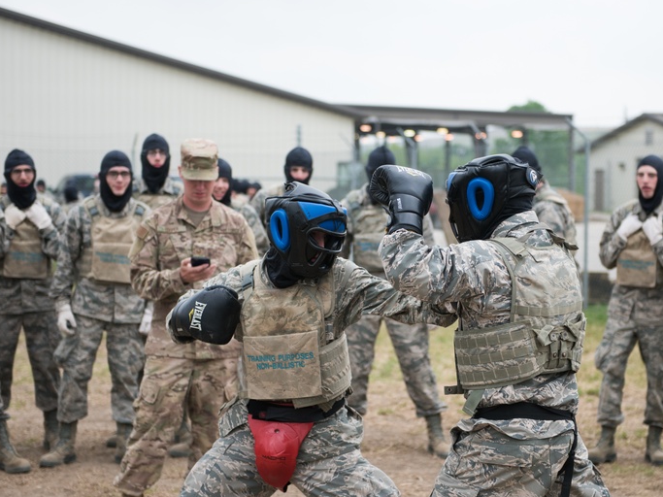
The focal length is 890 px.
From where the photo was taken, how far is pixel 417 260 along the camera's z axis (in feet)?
11.3

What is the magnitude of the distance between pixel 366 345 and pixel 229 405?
3.59 metres

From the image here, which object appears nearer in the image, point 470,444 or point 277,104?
point 470,444

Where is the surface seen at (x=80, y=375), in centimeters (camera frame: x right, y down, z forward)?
(-206, 104, 743)

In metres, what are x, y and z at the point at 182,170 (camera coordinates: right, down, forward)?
(-1.00, -0.52, 6.05)

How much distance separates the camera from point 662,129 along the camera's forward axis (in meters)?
29.6

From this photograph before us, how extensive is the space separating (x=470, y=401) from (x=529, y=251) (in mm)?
660

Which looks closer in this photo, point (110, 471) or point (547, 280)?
point (547, 280)

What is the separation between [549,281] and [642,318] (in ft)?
13.5

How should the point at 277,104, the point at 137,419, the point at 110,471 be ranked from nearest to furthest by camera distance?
the point at 137,419 < the point at 110,471 < the point at 277,104

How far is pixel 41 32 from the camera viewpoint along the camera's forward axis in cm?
2360

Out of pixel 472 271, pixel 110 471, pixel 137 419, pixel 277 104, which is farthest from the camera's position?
pixel 277 104

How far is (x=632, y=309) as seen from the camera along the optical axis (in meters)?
7.38

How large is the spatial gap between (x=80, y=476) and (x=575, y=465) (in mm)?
4795

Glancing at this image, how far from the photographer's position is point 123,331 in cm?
738

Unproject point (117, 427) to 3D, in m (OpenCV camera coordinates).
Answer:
(-1.80, 1.51, 7.59)

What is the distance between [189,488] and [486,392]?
1427 millimetres

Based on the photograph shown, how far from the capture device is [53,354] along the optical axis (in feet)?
26.0

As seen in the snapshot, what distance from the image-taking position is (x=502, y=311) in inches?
141

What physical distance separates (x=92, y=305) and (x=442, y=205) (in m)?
12.2

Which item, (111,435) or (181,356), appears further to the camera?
(111,435)

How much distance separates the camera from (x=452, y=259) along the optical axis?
11.5ft

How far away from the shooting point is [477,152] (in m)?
16.7
